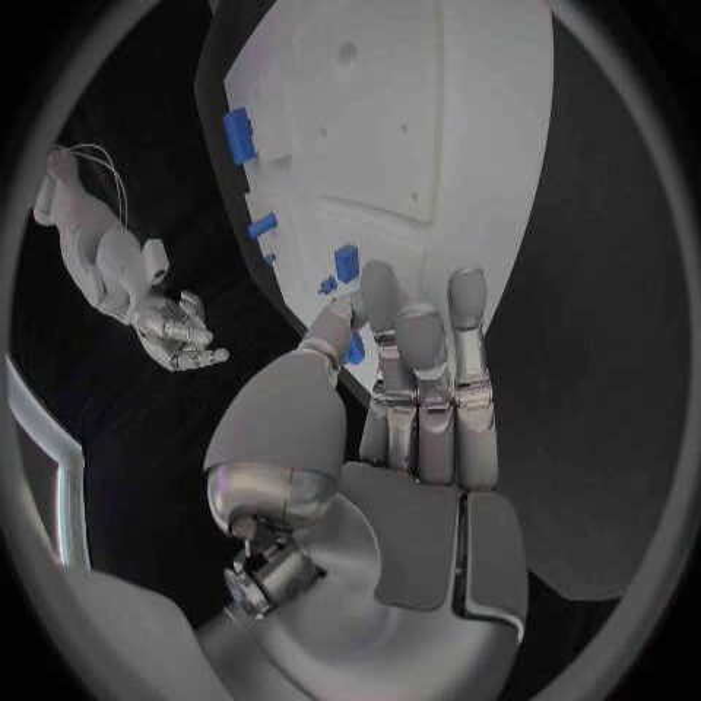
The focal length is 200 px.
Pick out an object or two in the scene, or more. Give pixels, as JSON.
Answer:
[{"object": "board", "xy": [440, 132]}]

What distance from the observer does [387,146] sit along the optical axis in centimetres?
8.9

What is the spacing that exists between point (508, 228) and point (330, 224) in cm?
14.0

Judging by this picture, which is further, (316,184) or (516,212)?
(316,184)

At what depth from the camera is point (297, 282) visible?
0.302 metres

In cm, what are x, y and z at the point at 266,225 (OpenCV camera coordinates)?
(-10.8, -12.5, 21.4)

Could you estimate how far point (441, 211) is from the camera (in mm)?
93

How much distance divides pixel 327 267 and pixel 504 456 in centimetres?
24.9

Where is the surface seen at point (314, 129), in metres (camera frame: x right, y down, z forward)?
(-0.029, -0.132, 0.111)

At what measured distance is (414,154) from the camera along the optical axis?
3.24 inches

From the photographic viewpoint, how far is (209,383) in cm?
88.3

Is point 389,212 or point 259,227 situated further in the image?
point 259,227

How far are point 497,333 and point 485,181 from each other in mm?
75

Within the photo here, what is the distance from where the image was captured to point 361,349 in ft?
0.789

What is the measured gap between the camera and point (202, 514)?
53.2 centimetres

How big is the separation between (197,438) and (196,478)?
153mm

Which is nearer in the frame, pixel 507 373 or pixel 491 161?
pixel 491 161

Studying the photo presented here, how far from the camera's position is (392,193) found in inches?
4.16
